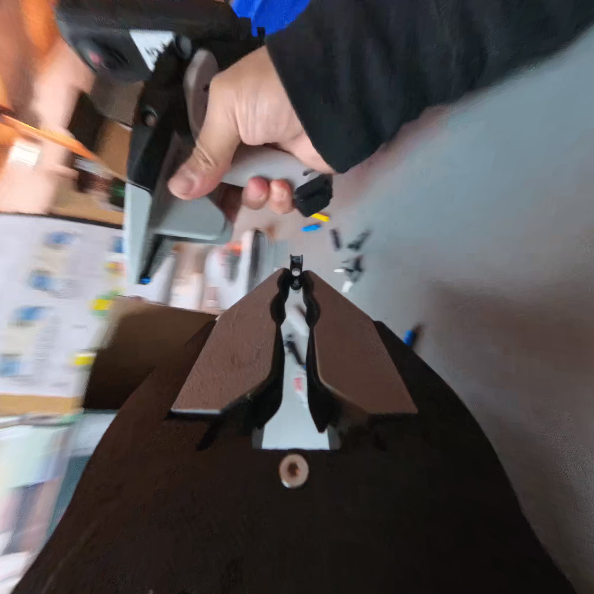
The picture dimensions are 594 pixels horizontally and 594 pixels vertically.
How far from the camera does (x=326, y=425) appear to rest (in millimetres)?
179

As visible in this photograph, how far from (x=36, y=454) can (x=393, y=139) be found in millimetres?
6142

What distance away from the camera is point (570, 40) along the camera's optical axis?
0.123 m

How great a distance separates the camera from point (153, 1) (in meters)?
0.154

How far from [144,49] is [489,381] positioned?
28.5 cm

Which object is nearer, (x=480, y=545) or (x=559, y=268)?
(x=480, y=545)

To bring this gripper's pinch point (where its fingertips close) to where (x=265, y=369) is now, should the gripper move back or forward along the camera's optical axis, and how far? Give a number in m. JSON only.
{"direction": "back", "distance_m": 0.077}

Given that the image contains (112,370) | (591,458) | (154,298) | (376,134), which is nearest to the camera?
(591,458)

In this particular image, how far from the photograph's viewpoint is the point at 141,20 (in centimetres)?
15.4

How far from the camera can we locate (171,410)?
0.065m

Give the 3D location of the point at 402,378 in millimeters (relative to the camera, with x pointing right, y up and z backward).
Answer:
(31, -24, -73)

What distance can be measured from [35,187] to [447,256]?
7339 millimetres

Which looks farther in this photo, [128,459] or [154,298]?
[154,298]

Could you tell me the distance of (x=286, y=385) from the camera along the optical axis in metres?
0.228

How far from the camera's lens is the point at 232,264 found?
32.7cm

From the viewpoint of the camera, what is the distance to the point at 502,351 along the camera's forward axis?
0.378 ft

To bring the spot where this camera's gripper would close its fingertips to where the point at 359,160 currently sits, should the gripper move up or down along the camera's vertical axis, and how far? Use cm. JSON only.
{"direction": "up", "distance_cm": 7.3}

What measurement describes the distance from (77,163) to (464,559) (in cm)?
470.1

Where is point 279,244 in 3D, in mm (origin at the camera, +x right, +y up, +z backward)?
(-21, 63, -299)

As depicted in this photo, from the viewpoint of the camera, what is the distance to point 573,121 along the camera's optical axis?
0.382 feet

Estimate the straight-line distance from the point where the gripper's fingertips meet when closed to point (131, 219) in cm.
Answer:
10.8

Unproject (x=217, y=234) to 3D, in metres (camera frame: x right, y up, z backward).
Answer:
(-0.054, 0.043, -0.169)

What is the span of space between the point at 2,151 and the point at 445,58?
7852 mm

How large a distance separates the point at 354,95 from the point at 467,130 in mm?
79

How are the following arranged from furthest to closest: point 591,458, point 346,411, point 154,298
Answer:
point 154,298
point 591,458
point 346,411

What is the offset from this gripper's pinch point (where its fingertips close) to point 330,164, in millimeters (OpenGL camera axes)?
(22, 70, -8)

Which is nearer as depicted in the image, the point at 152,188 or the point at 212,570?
the point at 212,570
